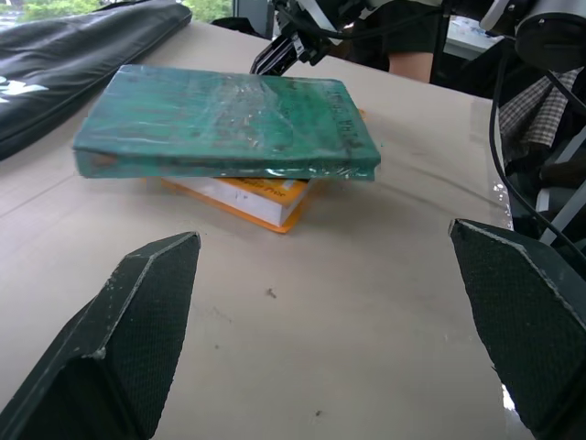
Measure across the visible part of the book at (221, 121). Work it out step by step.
True span ≈ 24.0 cm
Edges: (84, 121), (364, 123)
Span in the image = √((364 - 84)² + (123 - 121)²) = 280 px
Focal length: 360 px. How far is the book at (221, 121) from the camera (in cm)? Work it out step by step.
Distance = focal length · true span / span in the image = 360 · 24.0 / 280 = 30.9 cm
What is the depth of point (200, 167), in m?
0.276
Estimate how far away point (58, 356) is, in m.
0.056
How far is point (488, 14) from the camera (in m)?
0.291
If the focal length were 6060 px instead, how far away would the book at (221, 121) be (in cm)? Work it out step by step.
Distance = focal length · true span / span in the image = 6060 · 24.0 / 280 = 519.4 cm
